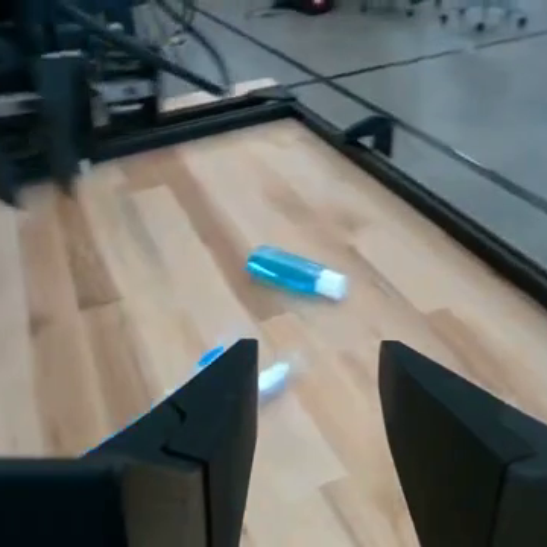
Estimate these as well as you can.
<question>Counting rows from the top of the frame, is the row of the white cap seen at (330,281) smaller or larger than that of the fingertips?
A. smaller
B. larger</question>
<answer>A. smaller</answer>
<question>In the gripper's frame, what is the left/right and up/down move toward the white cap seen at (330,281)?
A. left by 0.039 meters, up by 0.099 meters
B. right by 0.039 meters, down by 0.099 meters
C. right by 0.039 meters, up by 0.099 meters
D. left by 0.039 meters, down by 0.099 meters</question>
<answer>B. right by 0.039 meters, down by 0.099 meters</answer>
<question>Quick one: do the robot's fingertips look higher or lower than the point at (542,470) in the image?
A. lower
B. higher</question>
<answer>B. higher</answer>
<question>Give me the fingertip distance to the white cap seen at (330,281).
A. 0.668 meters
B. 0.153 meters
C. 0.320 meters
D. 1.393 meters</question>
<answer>C. 0.320 meters</answer>
